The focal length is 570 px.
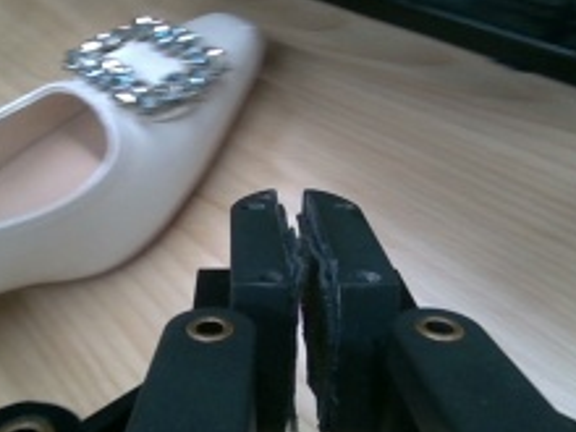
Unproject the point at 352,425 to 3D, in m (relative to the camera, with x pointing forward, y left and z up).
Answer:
(0.076, -0.008, -0.028)

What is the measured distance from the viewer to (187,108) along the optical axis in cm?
18.4

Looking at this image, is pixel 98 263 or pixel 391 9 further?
pixel 391 9

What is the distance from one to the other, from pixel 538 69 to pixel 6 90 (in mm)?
236

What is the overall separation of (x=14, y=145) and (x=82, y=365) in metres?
0.089

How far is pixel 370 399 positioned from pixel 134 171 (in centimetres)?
12.1

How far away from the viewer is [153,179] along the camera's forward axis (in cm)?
18.0

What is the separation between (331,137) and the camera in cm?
20.9

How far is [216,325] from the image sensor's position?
0.067 m

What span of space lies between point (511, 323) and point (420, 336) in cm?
10.5

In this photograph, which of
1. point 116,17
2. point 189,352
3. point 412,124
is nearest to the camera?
point 189,352

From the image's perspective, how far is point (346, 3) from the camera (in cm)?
23.9

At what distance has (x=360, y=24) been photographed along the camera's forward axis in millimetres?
236

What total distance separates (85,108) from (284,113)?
77mm

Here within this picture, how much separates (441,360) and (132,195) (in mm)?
133

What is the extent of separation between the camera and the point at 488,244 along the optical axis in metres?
0.174

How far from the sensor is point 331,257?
0.077m

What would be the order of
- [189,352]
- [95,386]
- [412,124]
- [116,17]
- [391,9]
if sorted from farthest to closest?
[116,17], [391,9], [412,124], [95,386], [189,352]

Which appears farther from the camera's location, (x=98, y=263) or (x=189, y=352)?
(x=98, y=263)

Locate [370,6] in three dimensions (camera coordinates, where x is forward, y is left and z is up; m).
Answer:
(0.232, -0.033, 0.085)

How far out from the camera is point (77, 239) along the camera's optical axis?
17.3 cm

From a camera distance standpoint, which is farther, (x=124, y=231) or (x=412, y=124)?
(x=412, y=124)

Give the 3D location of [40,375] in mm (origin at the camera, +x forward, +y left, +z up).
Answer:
(184, 83, -53)
